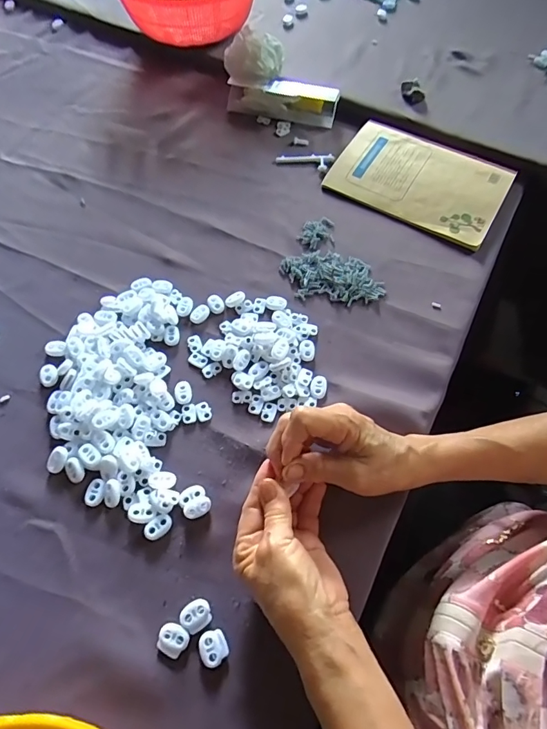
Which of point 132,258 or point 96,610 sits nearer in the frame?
point 96,610

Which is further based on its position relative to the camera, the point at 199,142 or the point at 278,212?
the point at 199,142

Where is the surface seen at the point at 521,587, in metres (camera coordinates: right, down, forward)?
(0.181, 0.162, 0.315)

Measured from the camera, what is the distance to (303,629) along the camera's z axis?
27.7 cm

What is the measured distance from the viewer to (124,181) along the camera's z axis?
0.577 meters

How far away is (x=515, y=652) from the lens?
269 mm

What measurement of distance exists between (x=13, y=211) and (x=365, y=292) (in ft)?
1.444

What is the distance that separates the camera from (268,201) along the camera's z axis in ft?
1.813

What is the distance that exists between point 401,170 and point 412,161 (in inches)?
0.89

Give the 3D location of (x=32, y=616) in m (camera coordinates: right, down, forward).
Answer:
(-0.182, 0.191, 0.350)

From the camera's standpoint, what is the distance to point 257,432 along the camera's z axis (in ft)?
1.335

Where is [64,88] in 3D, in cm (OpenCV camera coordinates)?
(-31.5, -42.0, 67.5)

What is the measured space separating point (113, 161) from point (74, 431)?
385mm

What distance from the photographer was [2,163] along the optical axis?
1.967 ft

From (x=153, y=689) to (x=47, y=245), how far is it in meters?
0.457

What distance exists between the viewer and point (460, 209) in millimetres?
521

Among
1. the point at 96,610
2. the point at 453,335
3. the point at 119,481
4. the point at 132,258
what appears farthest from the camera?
the point at 132,258

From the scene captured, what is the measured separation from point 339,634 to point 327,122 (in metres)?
0.619

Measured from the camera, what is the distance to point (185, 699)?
31.8 cm

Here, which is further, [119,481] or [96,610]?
[119,481]

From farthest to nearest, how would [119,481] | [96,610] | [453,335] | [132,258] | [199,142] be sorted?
[199,142] > [132,258] > [453,335] > [119,481] > [96,610]

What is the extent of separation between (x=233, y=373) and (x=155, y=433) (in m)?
0.089

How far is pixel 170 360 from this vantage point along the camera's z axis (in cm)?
44.7
